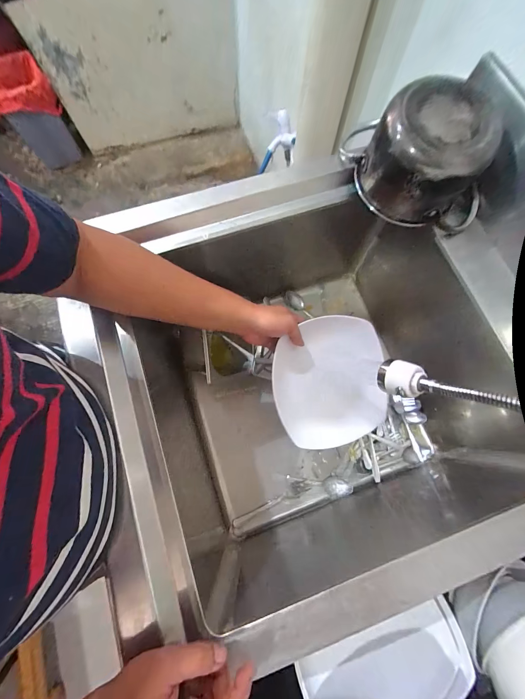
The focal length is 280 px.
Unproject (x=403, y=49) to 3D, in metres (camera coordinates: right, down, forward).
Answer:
(0.332, -0.704, 0.665)

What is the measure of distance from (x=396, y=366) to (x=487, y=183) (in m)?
0.351

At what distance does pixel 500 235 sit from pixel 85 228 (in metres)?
0.662

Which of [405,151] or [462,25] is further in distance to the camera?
[462,25]

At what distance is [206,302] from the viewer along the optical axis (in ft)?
1.324

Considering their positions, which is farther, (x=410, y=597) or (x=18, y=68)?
(x=18, y=68)

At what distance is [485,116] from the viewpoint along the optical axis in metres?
0.370

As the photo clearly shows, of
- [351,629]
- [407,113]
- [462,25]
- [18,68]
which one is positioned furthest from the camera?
[18,68]

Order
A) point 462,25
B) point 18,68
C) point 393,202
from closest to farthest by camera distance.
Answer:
point 393,202 < point 462,25 < point 18,68

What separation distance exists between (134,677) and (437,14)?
3.628 feet

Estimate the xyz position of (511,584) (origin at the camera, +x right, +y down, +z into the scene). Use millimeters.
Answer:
(364, 344, 414)

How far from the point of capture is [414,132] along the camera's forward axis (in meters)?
0.374

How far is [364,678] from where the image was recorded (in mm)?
373

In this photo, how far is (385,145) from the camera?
1.356 ft

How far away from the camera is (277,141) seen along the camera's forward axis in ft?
3.150

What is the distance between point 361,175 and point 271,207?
5.93 inches

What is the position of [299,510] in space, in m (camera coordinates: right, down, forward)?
(0.077, 0.340, 0.598)

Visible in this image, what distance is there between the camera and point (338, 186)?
19.11 inches

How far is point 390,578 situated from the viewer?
332 millimetres

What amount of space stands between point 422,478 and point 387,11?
0.983 metres

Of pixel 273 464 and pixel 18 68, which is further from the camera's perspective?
pixel 18 68

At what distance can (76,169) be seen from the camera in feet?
5.381
